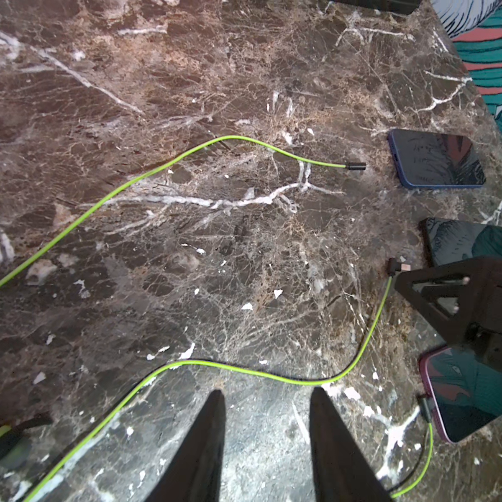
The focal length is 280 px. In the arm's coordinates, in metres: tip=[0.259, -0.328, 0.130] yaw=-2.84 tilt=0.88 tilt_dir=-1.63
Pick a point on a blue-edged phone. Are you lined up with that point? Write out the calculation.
Blue-edged phone: at (436, 159)
Going straight down, the gripper lands at: (202, 376)
Gap right in the picture ≈ 0.273 m
Gap up in the picture ≈ 0.225 m
Picture right, in the arm's axes = (cos(yaw), sin(yaw)) = (cos(-2.84), sin(-2.84)) = (-0.955, -0.297)
Picture up, in the arm's axes = (-sin(yaw), cos(yaw)) = (0.297, -0.955)
Move = gap right * picture right + gap up * picture up = 0.273 * (-0.955, -0.297) + 0.225 * (0.297, -0.955) = (-0.194, -0.296) m
Goal = tip + move = (0.259, -0.328) + (-0.194, -0.296) = (0.065, -0.624) m
Length of the move = sqrt((-0.194)^2 + (-0.296)^2) = 0.354 m
Lined up (within 0.02 m)? 0.354 >= 0.02, so no
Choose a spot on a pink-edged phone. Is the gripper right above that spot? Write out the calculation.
Pink-edged phone: at (472, 393)
Going straight down, the gripper lands at: (202, 376)
Gap right in the picture ≈ 0.260 m
Gap up in the picture ≈ -0.022 m
Picture right, in the arm's axes = (cos(yaw), sin(yaw)) = (cos(-2.84), sin(-2.84)) = (-0.955, -0.297)
Picture up, in the arm's axes = (-sin(yaw), cos(yaw)) = (0.297, -0.955)
Move = gap right * picture right + gap up * picture up = 0.260 * (-0.955, -0.297) + (-0.022) * (0.297, -0.955) = (-0.255, -0.056) m
Goal = tip + move = (0.259, -0.328) + (-0.255, -0.056) = (0.004, -0.384) m
Length of the move = sqrt((-0.255)^2 + (-0.056)^2) = 0.261 m
Lined up (within 0.02 m)? 0.261 >= 0.02, so no
